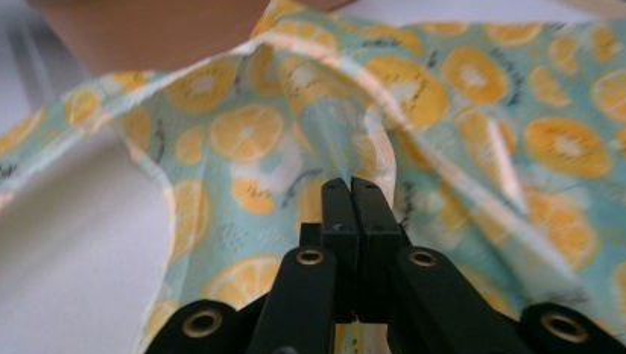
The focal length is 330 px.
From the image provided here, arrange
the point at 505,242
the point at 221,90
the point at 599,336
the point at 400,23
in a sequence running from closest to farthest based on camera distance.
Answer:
1. the point at 599,336
2. the point at 505,242
3. the point at 221,90
4. the point at 400,23

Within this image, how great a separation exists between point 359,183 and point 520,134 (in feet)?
0.516

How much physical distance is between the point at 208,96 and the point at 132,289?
0.375ft

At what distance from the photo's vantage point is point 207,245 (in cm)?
17.0

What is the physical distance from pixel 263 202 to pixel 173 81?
84mm

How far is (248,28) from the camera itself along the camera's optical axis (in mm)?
254

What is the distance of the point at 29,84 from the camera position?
0.256 meters

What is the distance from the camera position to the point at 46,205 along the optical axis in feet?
0.625

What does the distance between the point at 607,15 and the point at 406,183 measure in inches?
10.22

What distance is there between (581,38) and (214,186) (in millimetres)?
283

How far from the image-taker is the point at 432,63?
9.43 inches

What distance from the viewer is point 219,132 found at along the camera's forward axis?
0.207 metres

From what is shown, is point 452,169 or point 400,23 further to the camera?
point 400,23

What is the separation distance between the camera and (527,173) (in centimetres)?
19.1

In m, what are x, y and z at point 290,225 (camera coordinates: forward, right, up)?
(0.174, -0.012, -0.026)

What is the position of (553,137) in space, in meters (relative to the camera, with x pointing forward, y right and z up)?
(0.206, 0.152, 0.025)

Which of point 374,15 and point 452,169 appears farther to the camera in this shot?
point 374,15

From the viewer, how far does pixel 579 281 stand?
13.9 centimetres

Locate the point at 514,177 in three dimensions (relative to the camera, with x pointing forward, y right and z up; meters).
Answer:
(0.186, 0.114, 0.000)

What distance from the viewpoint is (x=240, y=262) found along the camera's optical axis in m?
0.164

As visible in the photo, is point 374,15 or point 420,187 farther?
point 374,15

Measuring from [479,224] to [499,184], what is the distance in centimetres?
3.4

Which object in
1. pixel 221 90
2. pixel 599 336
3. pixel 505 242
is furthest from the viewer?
pixel 221 90
